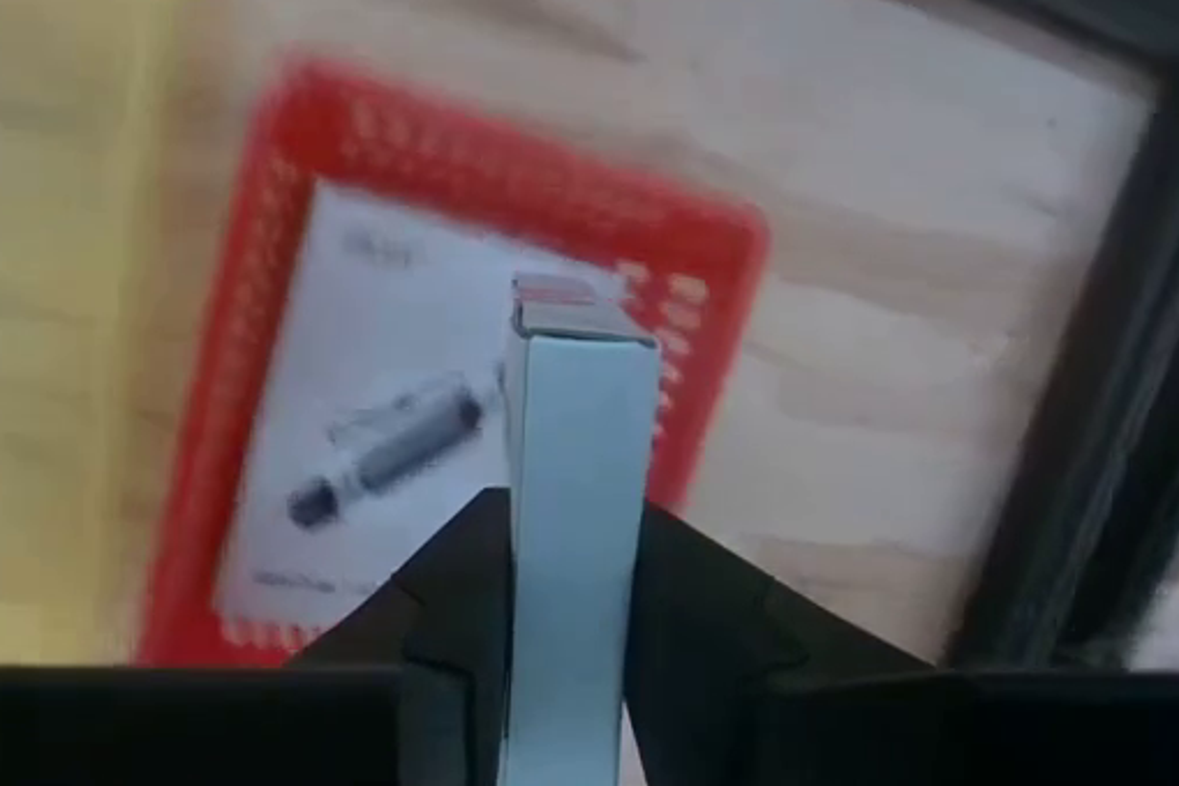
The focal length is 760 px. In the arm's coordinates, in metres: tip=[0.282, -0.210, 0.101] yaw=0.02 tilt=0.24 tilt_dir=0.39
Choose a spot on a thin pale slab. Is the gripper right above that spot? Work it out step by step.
Thin pale slab: at (579, 465)
Going straight down, the gripper lands at: (459, 376)
Offset right in the picture: about -0.007 m (as if seen from straight overhead; perspective puts the point's pixel right of the landing spot)
Offset up in the picture: about 0.017 m (as if seen from straight overhead; perspective puts the point's pixel below the landing spot)
Picture right, in the arm's axes = (cos(yaw), sin(yaw)) = (cos(0.02), sin(0.02)) = (1.000, 0.020)
Picture up, in the arm's axes = (-sin(yaw), cos(yaw)) = (-0.020, 1.000)
Move = offset right * picture right + offset up * picture up = -0.007 * (1.000, 0.020) + 0.017 * (-0.020, 1.000) = (-0.007, 0.017) m
Goal = tip + move = (0.282, -0.210) + (-0.007, 0.017) = (0.275, -0.193) m
Distance to move = sqrt((-0.007)^2 + 0.017^2) = 0.018 m
Lined up (within 0.02 m)? 0.018 < 0.02, so yes
